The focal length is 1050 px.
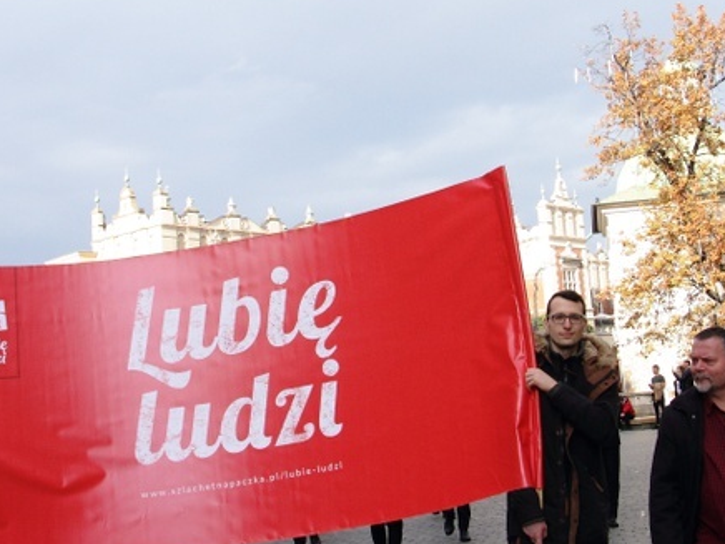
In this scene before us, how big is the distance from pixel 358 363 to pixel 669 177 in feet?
103

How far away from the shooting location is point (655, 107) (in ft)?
111

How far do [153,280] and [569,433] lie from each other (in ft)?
7.17

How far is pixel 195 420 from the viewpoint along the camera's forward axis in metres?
5.23

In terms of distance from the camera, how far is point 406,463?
5.07 metres

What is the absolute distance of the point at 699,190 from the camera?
3477 centimetres

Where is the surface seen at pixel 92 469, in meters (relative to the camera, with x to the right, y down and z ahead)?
(-1.34, 0.98, 5.25)

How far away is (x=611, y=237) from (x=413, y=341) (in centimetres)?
4040

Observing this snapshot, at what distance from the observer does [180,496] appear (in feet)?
17.0

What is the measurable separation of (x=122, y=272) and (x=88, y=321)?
1.01ft

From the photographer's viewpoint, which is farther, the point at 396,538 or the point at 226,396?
the point at 396,538

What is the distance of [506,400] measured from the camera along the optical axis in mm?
4979

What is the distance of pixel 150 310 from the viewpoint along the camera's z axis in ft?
17.5

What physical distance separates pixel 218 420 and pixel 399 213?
1.35m

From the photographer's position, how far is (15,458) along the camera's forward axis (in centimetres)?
526

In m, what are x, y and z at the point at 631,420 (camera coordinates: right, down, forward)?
(7.60, 4.18, 30.16)

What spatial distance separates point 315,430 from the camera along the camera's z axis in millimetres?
5129

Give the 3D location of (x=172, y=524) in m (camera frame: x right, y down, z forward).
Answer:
(-0.92, 1.22, 5.14)

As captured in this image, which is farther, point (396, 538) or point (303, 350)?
point (396, 538)

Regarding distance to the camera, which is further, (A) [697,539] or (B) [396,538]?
(B) [396,538]

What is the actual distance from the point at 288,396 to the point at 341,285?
604mm
